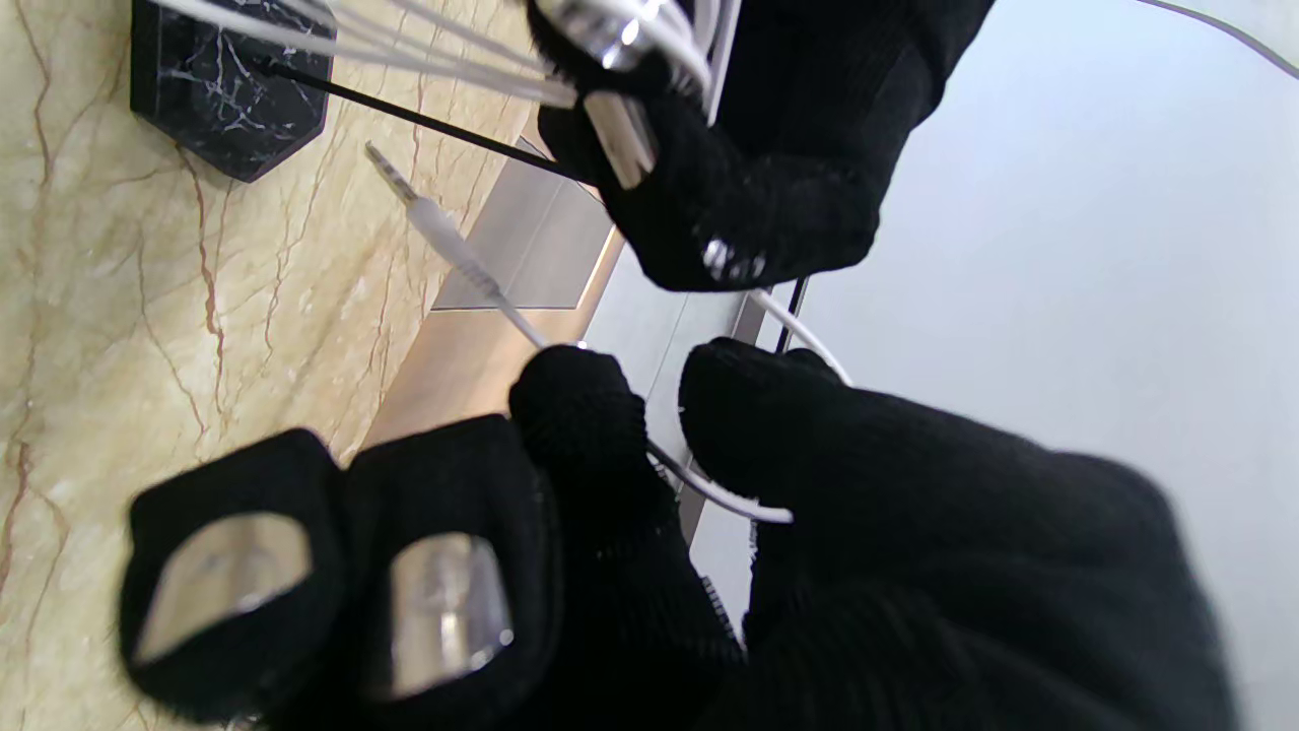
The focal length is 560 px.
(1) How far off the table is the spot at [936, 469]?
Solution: 24.4cm
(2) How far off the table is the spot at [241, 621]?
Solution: 18.1cm
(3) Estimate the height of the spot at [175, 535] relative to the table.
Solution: 17.0cm
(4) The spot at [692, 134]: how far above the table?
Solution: 20.2cm
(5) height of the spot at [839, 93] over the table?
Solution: 22.2cm
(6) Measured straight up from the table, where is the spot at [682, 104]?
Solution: 19.9cm
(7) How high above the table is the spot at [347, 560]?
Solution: 18.5cm
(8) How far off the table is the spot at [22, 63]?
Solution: 0.0cm
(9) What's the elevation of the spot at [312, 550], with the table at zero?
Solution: 18.2cm
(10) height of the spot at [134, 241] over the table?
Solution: 0.0cm
